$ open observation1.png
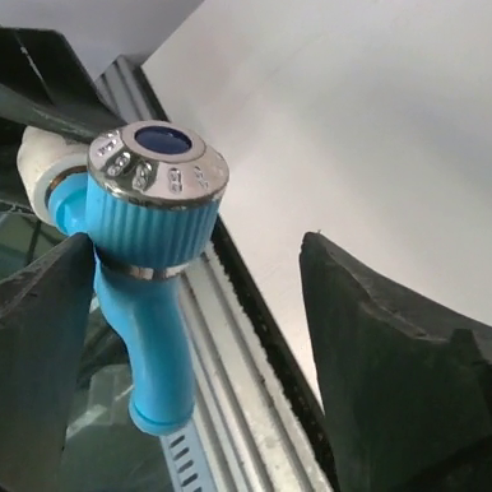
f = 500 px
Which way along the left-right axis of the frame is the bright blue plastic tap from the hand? left
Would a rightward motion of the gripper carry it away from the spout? yes
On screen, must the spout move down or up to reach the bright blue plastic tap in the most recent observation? up
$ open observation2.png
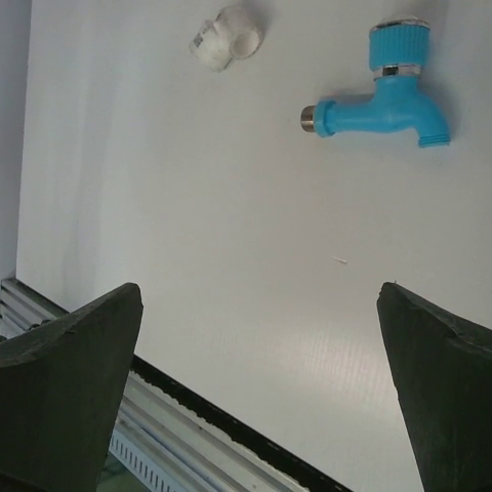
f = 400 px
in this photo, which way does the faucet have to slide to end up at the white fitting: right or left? left
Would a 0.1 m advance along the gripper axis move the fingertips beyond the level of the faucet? no
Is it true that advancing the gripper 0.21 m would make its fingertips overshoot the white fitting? no
